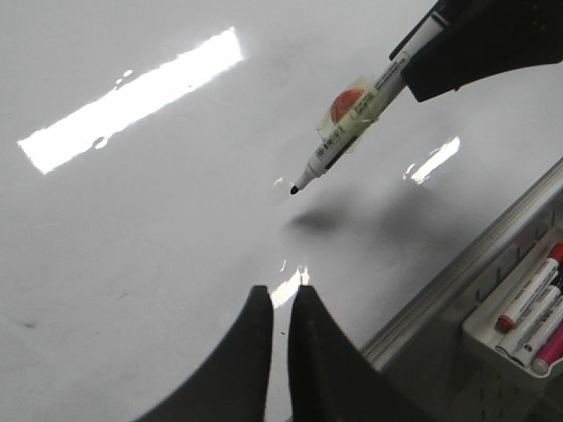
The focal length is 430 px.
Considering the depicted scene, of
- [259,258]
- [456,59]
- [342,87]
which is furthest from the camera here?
[342,87]

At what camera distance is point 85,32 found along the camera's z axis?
308 millimetres

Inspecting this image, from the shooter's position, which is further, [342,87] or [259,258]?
[342,87]

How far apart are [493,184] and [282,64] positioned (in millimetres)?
200

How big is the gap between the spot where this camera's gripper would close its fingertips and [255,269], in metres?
0.171

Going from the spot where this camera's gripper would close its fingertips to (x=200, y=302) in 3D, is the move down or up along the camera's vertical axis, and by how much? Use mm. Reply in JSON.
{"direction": "down", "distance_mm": 35}

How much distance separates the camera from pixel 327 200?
1.042 feet

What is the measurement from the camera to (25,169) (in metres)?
0.268

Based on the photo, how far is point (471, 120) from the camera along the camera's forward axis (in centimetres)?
38.0

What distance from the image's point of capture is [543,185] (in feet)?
1.235

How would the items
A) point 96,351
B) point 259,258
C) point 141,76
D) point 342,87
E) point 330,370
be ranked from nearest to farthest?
point 330,370 < point 96,351 < point 259,258 < point 141,76 < point 342,87

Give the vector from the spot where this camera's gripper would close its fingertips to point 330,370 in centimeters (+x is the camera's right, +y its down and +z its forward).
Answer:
(0.9, -0.3, -4.2)

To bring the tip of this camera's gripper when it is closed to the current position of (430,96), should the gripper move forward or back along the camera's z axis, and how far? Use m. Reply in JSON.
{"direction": "forward", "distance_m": 0.109}

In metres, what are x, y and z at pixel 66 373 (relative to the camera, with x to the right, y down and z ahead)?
(-0.117, 0.098, 0.239)

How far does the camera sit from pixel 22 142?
10.72 inches

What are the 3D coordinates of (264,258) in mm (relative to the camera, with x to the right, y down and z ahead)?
(-12, 44, 289)

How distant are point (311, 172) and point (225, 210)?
0.066 meters

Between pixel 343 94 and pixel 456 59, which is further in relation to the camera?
pixel 343 94

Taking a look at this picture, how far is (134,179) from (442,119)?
256mm

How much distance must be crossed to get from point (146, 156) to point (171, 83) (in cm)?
6.0

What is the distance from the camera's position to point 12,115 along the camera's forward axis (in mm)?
276

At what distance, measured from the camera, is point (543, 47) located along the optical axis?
20.0cm

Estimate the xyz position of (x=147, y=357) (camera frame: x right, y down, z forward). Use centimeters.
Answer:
(-7.7, 9.4, 25.1)

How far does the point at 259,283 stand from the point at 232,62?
16.9 centimetres

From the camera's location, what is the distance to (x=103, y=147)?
0.936ft

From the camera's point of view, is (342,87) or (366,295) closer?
(366,295)

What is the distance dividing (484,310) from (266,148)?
304 mm
